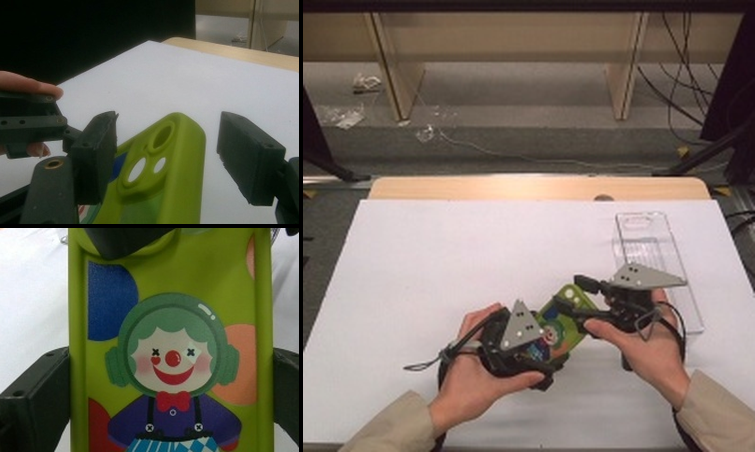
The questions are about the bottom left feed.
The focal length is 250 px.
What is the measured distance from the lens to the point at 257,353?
0.080 metres

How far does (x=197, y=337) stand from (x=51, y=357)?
0.159ft

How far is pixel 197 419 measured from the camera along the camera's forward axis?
81 millimetres

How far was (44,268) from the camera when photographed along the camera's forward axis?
295 millimetres

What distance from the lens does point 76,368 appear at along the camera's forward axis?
8.1 centimetres

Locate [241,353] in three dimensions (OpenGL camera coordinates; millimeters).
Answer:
(30, -5, -80)

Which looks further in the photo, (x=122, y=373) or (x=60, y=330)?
(x=60, y=330)

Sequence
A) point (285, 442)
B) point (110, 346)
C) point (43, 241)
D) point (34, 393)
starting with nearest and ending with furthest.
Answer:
point (34, 393) < point (110, 346) < point (285, 442) < point (43, 241)

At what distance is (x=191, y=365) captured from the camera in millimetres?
80

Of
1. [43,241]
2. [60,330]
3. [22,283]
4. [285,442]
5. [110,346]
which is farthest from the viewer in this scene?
[43,241]

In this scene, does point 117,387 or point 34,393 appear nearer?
point 34,393

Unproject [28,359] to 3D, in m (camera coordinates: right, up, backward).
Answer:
(-0.105, -0.017, -0.210)

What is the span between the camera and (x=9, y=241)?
1.112ft

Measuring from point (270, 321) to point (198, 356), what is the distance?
0.026 meters

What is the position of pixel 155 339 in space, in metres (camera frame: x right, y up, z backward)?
(0.002, 0.000, -0.080)

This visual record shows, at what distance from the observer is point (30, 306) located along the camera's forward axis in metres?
0.253

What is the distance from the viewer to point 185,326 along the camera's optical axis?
0.261ft

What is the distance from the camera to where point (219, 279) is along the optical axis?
79 mm

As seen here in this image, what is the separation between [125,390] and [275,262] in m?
0.274

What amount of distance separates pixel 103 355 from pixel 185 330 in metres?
0.028

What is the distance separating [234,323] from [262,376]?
0.065ft

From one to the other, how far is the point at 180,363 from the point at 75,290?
0.135ft
